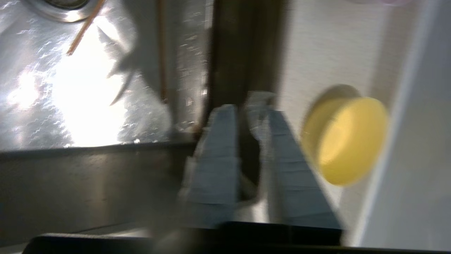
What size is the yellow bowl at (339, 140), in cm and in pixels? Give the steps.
Actual size ≈ 12.5 cm
Endpoints: (322, 177), (361, 96)
Apparent size = √((361 − 322)² + (177 − 96)²) = 90 px
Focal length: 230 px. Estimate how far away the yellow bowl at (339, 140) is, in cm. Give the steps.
Depth = focal length × actual size ÷ apparent size = 230 × 12.5 ÷ 90 = 31.9 cm
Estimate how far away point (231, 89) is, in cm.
36.6
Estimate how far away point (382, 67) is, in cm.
30.9
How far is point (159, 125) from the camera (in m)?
0.424
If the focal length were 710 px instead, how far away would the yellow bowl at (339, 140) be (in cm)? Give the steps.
Depth = focal length × actual size ÷ apparent size = 710 × 12.5 ÷ 90 = 98.6 cm
